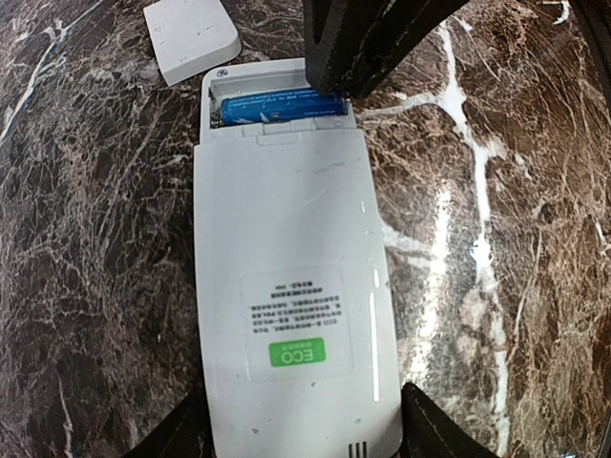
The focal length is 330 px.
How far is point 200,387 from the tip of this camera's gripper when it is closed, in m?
0.04

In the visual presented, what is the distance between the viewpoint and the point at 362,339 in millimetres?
84

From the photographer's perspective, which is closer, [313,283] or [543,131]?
[313,283]

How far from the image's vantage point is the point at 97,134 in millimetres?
119

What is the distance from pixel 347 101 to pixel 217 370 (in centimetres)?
9.2

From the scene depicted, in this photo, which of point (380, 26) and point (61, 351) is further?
point (61, 351)

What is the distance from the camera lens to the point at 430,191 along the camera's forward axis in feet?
0.36

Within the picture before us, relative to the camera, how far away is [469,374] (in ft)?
0.32

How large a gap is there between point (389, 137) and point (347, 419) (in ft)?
0.32

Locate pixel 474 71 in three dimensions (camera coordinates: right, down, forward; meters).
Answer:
(0.082, -0.074, 0.125)

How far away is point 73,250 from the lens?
108 millimetres

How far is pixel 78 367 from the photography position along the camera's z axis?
0.10 m

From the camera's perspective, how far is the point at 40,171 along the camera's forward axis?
116mm

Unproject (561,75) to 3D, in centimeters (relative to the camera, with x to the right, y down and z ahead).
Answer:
(14.7, -8.6, 12.6)

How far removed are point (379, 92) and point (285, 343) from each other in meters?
0.10

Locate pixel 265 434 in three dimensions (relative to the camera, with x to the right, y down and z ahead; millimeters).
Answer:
(-9, 56, 77)

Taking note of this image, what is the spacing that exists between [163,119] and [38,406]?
0.13 m

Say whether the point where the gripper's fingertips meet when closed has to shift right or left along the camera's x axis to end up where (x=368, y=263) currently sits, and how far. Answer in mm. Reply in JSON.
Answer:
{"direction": "right", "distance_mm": 17}

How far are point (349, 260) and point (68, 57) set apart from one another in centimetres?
17.9

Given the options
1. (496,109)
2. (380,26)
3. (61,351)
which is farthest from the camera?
(496,109)

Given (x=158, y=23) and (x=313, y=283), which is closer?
(x=313, y=283)

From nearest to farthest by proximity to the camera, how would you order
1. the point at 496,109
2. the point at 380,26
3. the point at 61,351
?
the point at 380,26
the point at 61,351
the point at 496,109

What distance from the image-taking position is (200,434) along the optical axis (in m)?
0.08

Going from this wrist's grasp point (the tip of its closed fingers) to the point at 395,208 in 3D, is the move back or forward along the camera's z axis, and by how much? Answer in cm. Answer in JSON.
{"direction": "forward", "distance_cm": 1.8}

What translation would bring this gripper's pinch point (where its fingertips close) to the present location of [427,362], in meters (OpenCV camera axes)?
(0.041, -0.010, 0.006)

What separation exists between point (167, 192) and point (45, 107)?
9.6 cm

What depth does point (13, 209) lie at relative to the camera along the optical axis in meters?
0.11
